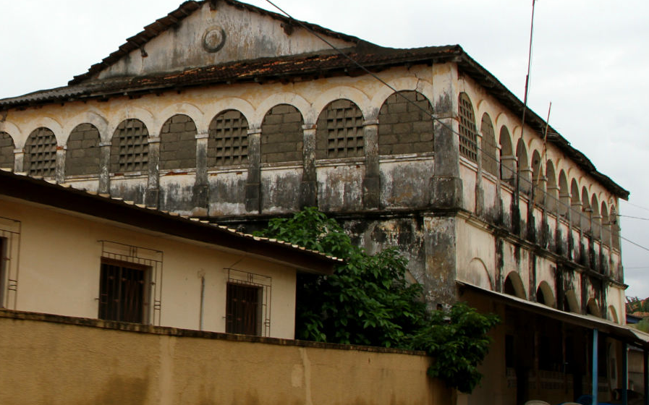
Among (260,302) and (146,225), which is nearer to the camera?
(146,225)

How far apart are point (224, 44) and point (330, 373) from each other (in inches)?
476

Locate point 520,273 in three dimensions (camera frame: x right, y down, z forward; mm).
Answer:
(4913, 1789, 22785)

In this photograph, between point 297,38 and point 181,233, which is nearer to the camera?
point 181,233

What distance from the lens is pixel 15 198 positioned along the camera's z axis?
34.2ft

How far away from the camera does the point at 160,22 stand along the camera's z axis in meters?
22.9

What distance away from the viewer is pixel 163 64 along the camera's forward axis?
75.7 ft

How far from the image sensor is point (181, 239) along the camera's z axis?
13.3 m

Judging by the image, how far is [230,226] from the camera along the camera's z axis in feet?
66.8

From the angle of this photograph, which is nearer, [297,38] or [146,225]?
[146,225]

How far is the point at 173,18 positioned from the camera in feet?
75.2

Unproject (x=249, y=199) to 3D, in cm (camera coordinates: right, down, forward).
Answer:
(-169, -6, 2033)

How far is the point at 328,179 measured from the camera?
19.8 metres

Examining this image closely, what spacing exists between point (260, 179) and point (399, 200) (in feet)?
11.0

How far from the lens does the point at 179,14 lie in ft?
75.0

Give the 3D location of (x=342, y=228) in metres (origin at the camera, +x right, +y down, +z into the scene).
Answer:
(0.39, 0.57, 19.41)

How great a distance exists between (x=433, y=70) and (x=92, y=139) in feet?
28.6

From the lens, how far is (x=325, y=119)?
20.1 metres

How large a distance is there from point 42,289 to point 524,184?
1583 centimetres

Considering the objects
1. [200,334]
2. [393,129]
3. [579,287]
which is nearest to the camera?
[200,334]

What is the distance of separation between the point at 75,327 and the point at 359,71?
12664 millimetres

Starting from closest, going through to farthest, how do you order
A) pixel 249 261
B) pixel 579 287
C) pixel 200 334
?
pixel 200 334, pixel 249 261, pixel 579 287

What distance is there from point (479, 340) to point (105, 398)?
9.34m
